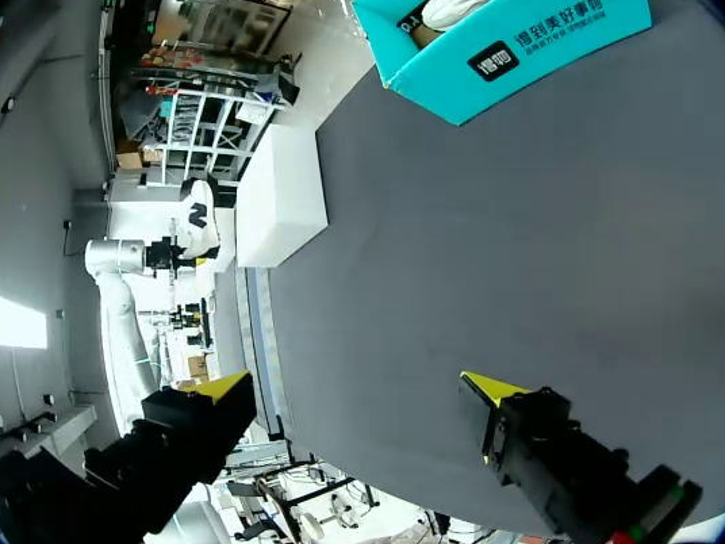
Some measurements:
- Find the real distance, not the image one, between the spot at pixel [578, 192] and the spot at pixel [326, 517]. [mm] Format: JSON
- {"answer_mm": 3629}
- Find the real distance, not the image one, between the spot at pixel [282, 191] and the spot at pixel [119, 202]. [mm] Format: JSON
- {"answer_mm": 5027}
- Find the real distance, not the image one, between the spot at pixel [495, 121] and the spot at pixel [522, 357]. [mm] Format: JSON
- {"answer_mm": 333}
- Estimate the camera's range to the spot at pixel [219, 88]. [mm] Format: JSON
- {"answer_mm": 2525}
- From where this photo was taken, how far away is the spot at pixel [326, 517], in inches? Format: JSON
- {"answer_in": 91.7}
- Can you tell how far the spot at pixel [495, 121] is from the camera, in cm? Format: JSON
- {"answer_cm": 33.8}
